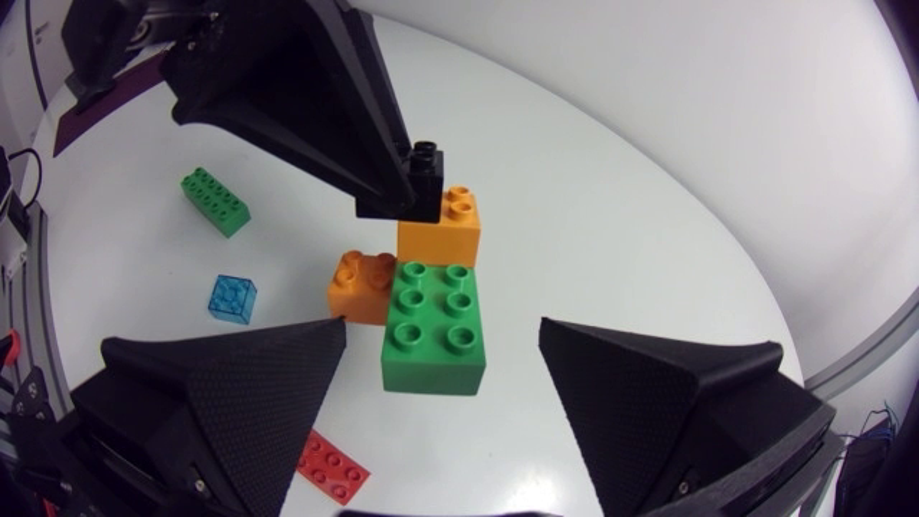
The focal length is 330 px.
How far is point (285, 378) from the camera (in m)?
0.070
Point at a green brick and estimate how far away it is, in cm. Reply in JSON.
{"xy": [432, 358], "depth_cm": 9.1}
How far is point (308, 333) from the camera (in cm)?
8.3
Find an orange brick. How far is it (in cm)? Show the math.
Position in the image: (435, 243)
Endpoints: (398, 223), (480, 226)
Span in pixels = sqrt((480 - 398)^2 + (226 - 223)^2) = 82 px
Actual span: about 3.0 cm
Depth = focal length * actual span / span in pixels = 330 * 3.0 / 82 = 12.1 cm
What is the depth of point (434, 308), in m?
0.108
